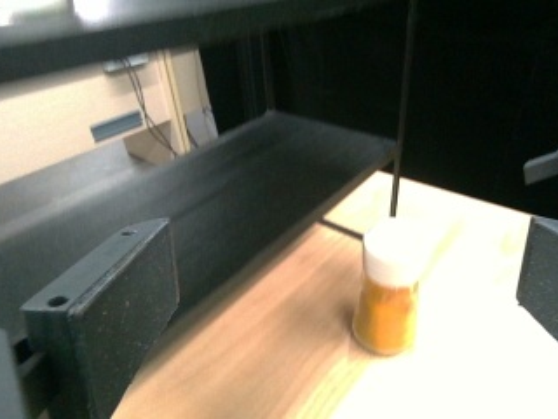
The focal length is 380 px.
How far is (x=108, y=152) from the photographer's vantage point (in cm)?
204.8

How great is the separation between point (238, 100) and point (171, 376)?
1260mm

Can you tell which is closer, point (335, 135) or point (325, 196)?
point (325, 196)

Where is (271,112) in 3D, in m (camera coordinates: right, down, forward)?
(-0.012, -0.156, 0.612)

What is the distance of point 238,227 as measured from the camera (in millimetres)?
361

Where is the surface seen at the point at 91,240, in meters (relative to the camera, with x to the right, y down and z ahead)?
(-0.172, 0.028, 0.361)

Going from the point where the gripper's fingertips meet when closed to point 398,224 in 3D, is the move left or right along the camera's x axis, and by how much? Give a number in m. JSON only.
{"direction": "right", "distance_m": 0.109}

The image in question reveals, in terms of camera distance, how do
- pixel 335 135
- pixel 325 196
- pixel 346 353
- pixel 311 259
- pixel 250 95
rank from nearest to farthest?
pixel 325 196 < pixel 346 353 < pixel 335 135 < pixel 311 259 < pixel 250 95

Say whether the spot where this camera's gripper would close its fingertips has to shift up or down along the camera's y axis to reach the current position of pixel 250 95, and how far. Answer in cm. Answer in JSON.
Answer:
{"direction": "up", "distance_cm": 44.9}

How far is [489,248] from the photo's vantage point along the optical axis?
57.9 centimetres

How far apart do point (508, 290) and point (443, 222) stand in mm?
170

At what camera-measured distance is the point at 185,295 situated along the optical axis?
11.59 inches

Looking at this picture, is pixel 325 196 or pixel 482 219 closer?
pixel 325 196

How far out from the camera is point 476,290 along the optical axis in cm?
51.1

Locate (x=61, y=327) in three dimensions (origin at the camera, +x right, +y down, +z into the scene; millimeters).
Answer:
(-35, 19, 63)

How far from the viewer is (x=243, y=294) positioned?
54.2cm

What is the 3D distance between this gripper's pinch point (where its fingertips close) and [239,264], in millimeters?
216

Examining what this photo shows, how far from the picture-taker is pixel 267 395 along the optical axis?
41.3 centimetres

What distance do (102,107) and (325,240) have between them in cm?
137.8

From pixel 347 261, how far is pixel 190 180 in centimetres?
27.4

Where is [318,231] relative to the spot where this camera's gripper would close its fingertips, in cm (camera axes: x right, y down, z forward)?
(5.1, 3.0, 54.0)

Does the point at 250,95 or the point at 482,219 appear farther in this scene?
the point at 250,95

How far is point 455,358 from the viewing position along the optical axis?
16.85 inches

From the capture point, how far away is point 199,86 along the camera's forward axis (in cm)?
189.5

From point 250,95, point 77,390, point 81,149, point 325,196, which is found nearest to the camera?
point 77,390

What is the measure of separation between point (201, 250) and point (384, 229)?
18.4 cm

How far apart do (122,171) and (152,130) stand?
283mm
